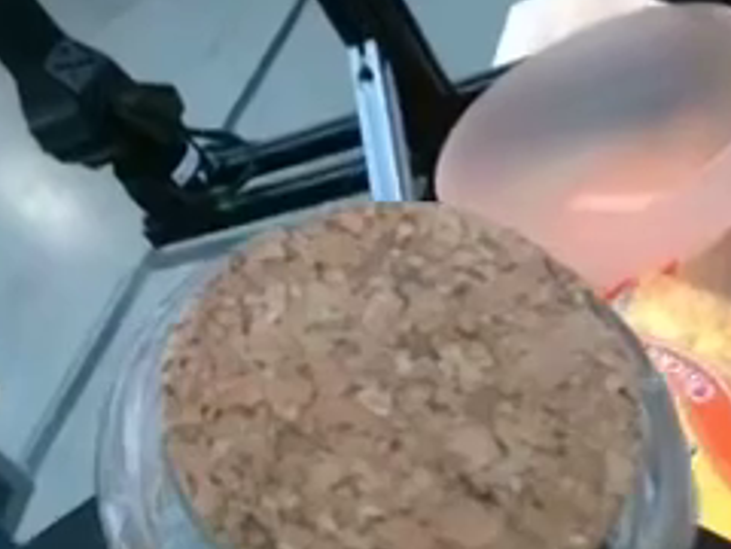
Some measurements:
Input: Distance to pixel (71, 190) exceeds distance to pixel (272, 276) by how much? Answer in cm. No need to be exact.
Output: Just about 328 centimeters.
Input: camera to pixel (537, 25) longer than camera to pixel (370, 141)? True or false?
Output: true
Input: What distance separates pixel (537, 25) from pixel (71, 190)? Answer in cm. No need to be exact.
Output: It's about 287 centimeters.
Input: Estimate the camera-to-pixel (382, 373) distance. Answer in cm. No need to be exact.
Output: Somewhere near 7 centimeters.
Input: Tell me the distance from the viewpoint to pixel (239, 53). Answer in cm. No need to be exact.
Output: I'd say 329 centimeters.
